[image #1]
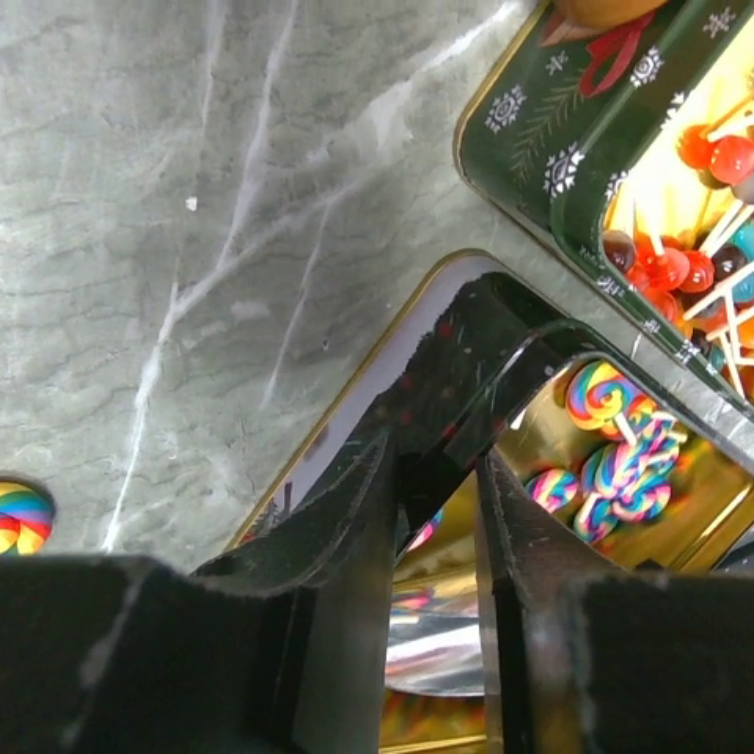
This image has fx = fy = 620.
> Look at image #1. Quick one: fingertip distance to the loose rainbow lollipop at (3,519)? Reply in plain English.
The loose rainbow lollipop at (3,519) is 0.103 meters away.
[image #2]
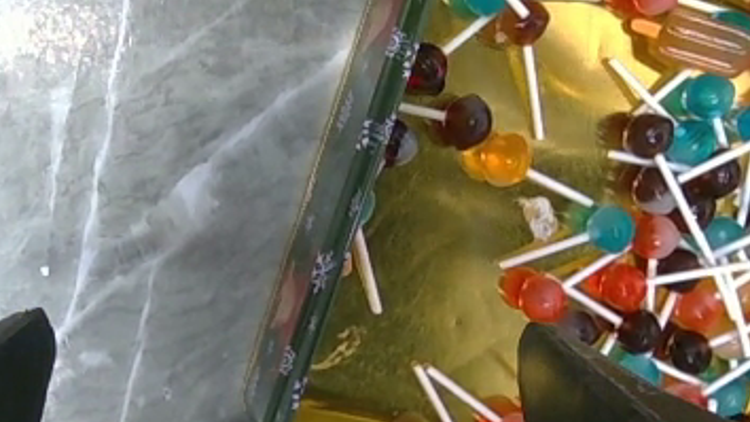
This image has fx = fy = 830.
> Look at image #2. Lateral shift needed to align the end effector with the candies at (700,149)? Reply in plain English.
0.121 meters to the right, roughly.
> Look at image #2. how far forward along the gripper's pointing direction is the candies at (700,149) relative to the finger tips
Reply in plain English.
I'd say 0.100 meters.
